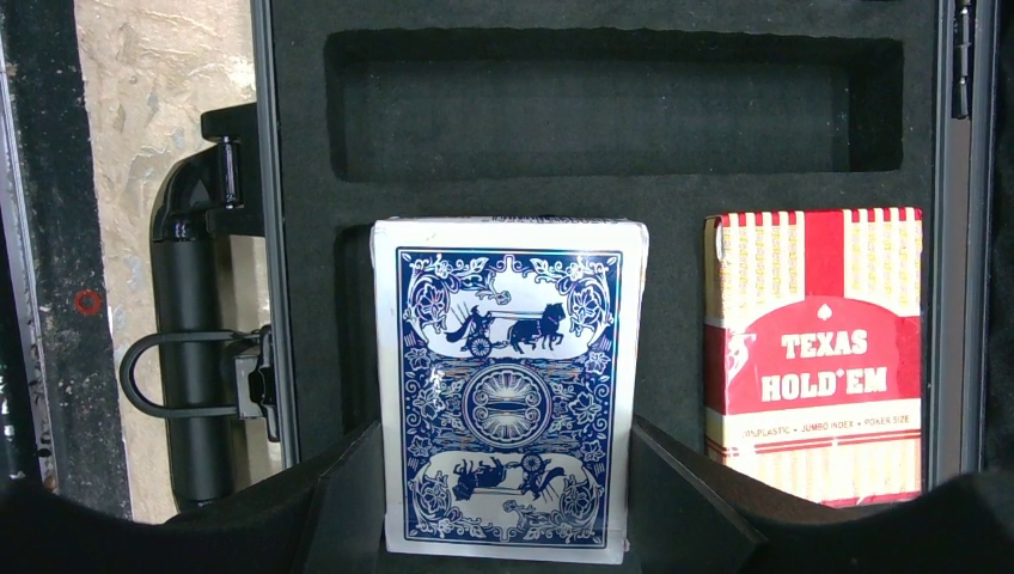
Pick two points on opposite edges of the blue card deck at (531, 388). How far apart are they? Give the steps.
True size: about 6.2 cm
Edge pixels: (380, 382), (633, 393)
Size in the image = sqrt((633 - 380)^2 + (393 - 382)^2) = 253 px
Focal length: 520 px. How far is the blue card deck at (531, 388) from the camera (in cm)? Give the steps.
Depth = focal length * true size / size in the image = 520 * 6.2 / 253 = 12.7 cm
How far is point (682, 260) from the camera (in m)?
0.155
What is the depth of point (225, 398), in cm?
17.6
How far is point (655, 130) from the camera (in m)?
0.173
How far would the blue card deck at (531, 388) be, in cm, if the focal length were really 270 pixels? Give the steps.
Depth = focal length * true size / size in the image = 270 * 6.2 / 253 = 6.6 cm
